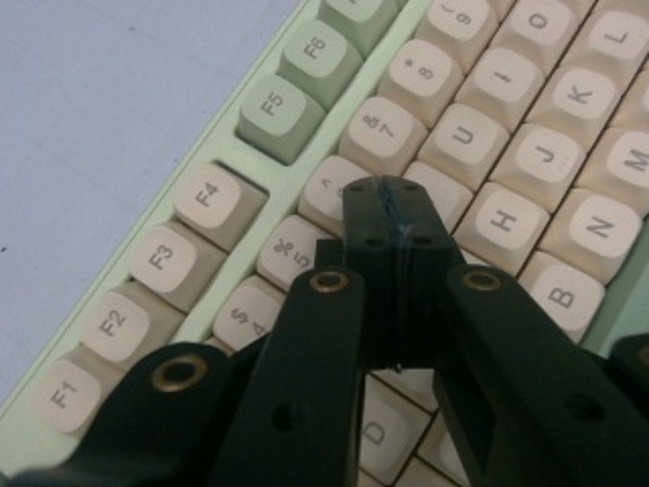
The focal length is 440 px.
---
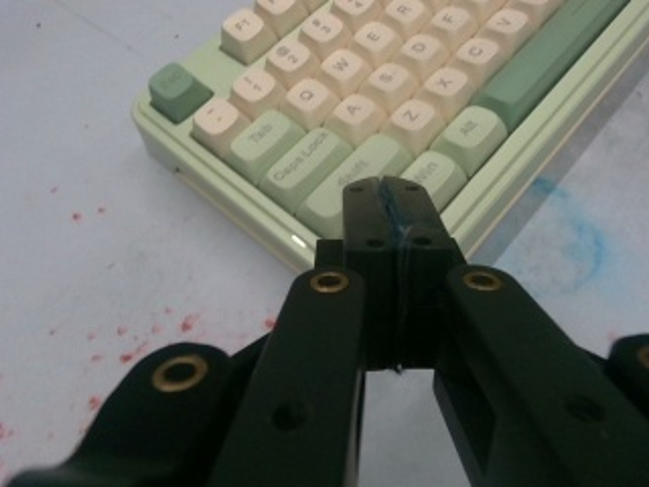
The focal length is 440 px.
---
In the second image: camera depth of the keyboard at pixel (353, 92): 17 cm
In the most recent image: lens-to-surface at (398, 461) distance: 13 cm
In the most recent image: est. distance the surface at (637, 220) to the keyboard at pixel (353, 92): 11 cm
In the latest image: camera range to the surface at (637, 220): 14 cm
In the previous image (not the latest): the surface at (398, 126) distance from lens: 11 cm
